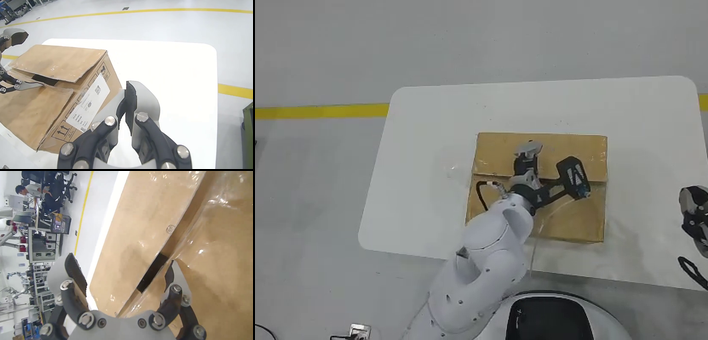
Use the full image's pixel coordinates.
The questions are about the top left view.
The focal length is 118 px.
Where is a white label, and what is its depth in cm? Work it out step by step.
Location: (88, 102)
Edge pixels: (74, 127), (106, 83)
Size in pixels = √((106 - 74)² + (127 - 83)²) = 54 px
Actual size ≈ 12.6 cm
Depth = focal length · actual size / size in pixels = 118 · 12.6 / 54 = 27.5 cm
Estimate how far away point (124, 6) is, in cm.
231.5
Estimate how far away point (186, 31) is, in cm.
150.5
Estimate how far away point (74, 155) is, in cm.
6.8
